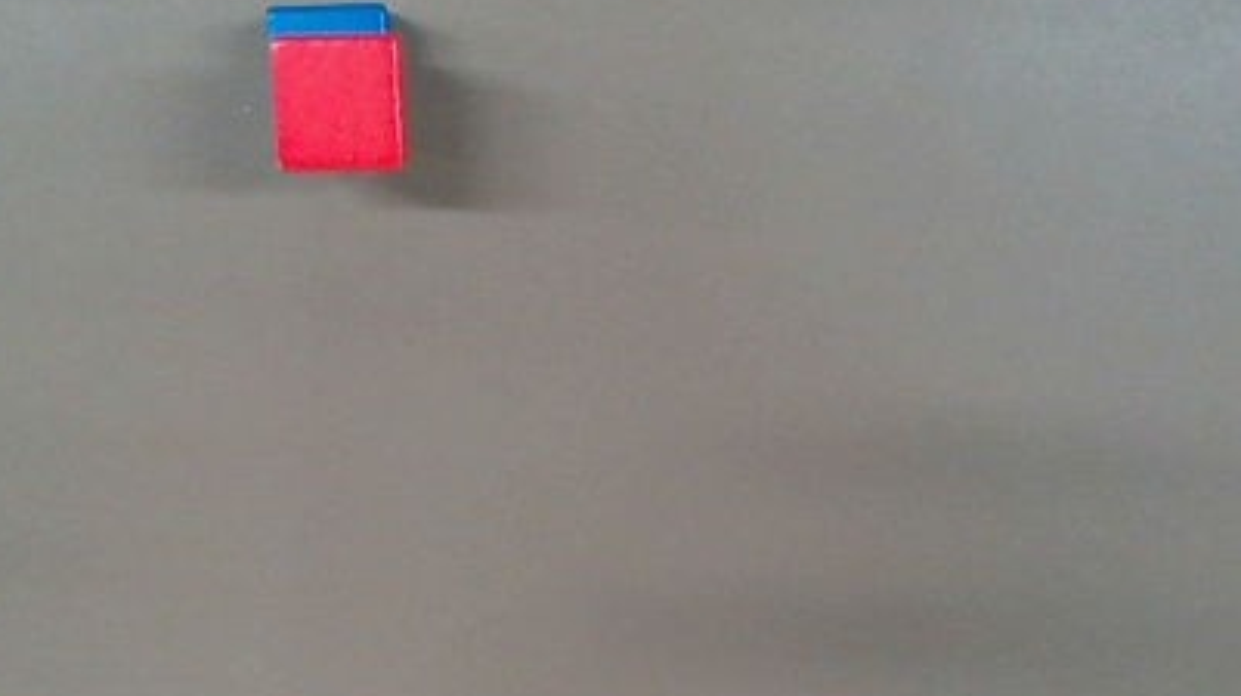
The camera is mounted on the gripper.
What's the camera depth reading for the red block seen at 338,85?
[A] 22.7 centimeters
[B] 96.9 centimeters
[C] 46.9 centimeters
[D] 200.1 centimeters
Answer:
[C]
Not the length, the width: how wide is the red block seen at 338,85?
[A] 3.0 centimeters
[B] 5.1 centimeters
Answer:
[B]
